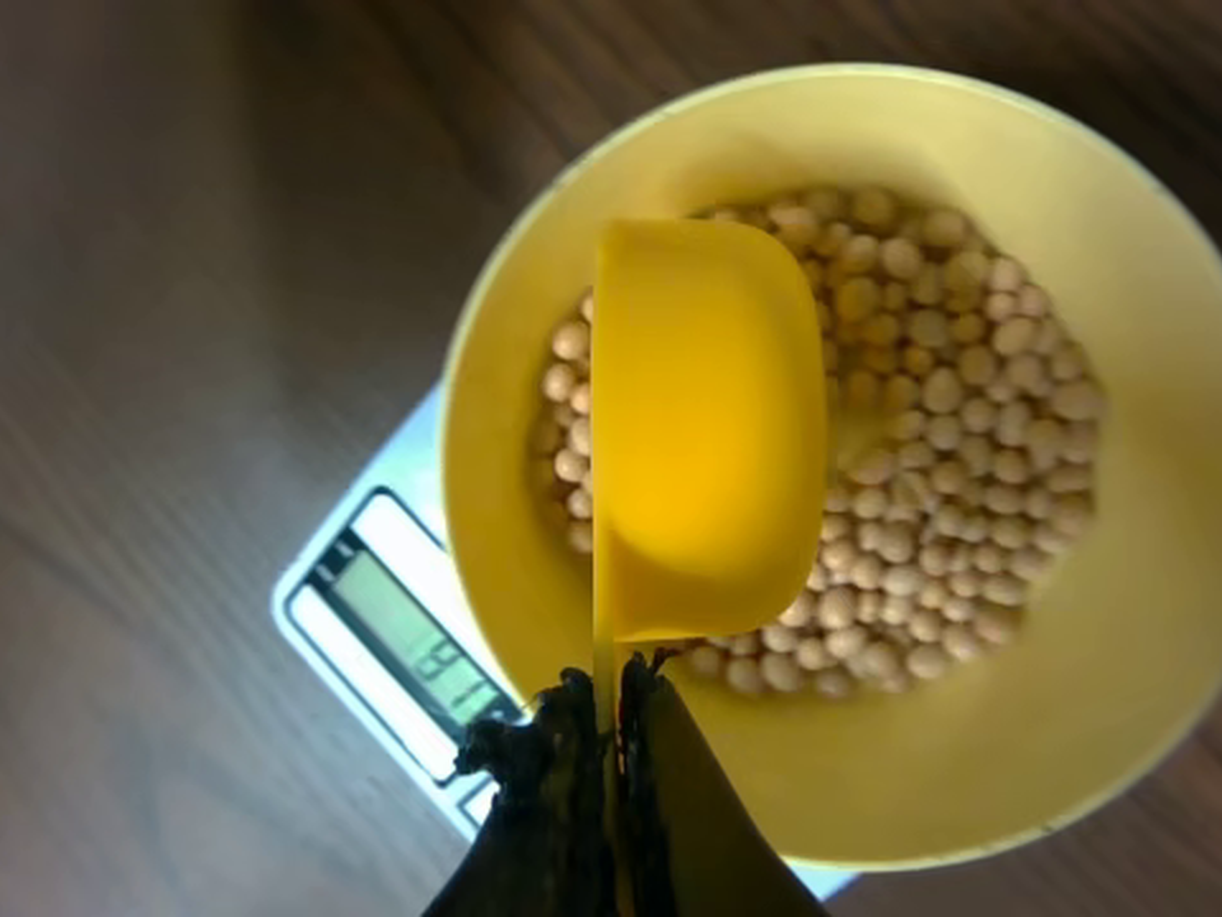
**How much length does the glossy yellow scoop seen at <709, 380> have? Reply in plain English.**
Best guess, 0.053 m.

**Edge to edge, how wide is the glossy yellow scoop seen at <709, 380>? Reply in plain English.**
0.030 m, roughly.

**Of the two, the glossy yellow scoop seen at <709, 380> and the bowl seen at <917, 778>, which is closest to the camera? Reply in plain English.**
I'd say the glossy yellow scoop.

